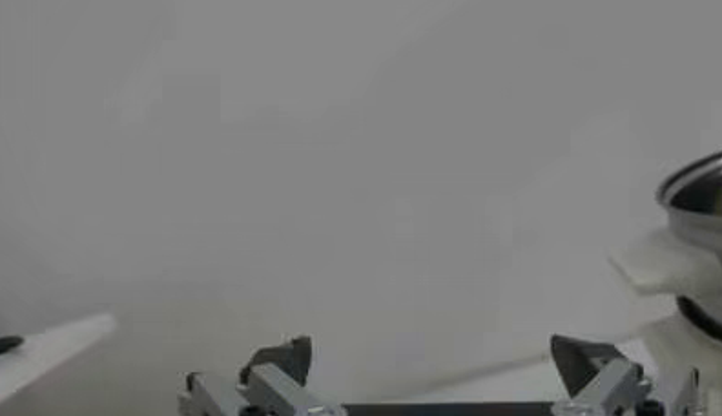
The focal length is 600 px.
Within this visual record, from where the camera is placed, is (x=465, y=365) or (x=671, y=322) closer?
(x=671, y=322)

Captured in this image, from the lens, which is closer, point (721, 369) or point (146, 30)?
point (721, 369)

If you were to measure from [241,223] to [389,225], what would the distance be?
6.79 inches

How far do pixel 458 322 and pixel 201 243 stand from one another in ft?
1.048

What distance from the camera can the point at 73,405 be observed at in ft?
2.566

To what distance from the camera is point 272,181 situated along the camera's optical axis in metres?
0.698

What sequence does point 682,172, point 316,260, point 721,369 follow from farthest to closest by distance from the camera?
point 316,260
point 682,172
point 721,369

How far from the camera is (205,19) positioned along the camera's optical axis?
667mm

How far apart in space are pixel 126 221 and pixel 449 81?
40.9cm

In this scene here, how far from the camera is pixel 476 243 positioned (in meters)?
0.695

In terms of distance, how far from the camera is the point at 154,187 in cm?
71.1

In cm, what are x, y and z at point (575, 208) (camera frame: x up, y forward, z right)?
(-0.1, 67.6, 24.7)

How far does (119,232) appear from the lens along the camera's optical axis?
0.725 meters

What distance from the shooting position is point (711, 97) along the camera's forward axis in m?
0.635

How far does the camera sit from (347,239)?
706 mm

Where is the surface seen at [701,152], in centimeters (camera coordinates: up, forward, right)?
(6.3, 64.8, 38.3)

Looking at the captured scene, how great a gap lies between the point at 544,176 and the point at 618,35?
17.2 cm

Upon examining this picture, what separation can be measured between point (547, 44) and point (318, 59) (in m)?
0.253

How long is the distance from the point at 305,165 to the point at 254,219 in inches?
3.50

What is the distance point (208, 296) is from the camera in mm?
735

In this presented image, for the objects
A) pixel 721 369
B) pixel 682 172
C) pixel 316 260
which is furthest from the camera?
pixel 316 260

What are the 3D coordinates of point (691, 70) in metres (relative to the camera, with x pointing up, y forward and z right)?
(0.151, 0.631, 0.363)
